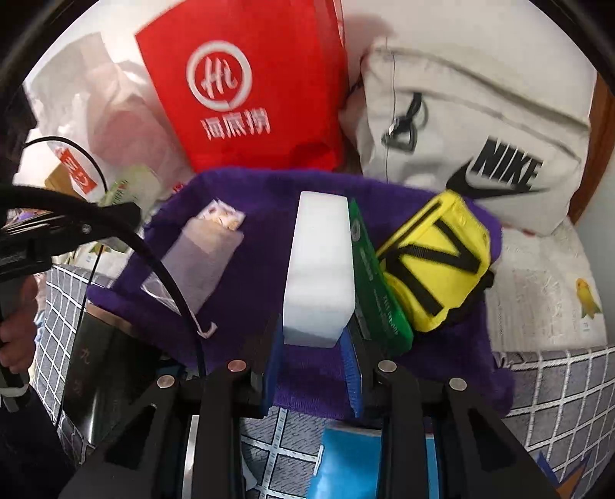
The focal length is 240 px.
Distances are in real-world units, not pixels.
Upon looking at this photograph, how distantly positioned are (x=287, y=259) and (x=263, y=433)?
15.4cm

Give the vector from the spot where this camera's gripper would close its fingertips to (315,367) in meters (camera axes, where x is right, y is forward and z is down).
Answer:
(0.002, 0.032, 0.041)

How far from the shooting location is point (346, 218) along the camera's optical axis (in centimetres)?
12.6

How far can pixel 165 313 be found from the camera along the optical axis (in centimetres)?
18.5

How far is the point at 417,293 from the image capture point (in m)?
0.154

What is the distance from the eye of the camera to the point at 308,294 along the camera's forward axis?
0.097m

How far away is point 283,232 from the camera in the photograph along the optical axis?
0.240 metres

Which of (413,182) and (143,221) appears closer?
(143,221)

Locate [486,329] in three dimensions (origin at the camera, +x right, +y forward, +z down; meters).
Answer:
(0.122, 0.128, 0.048)

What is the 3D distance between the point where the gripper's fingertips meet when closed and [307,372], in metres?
0.054

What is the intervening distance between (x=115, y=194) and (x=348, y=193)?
0.683 ft

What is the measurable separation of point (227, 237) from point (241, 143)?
11.7 centimetres

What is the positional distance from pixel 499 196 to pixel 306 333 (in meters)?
0.236

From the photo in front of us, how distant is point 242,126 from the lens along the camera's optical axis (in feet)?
0.761

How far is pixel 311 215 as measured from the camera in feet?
0.402

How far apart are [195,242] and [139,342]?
13.0 cm

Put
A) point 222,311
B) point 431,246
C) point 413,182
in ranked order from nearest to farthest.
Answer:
1. point 431,246
2. point 222,311
3. point 413,182

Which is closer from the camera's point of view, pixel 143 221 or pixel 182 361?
pixel 143 221

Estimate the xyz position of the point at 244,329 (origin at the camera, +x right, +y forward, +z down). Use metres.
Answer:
(-0.056, 0.184, 0.057)

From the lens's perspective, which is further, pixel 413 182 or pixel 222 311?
pixel 413 182

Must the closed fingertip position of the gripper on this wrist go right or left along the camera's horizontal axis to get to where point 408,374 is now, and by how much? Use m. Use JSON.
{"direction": "right", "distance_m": 0.032}

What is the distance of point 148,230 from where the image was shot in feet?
0.748

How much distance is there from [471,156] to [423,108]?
0.064 metres

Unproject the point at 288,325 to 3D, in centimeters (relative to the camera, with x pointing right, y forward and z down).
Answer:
(-1.1, 10.8, 3.0)

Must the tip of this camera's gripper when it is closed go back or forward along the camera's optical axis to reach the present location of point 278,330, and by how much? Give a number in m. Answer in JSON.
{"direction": "back", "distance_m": 0.026}

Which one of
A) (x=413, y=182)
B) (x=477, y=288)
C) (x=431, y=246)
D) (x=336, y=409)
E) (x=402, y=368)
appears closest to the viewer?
(x=402, y=368)

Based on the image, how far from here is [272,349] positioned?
3.40 inches
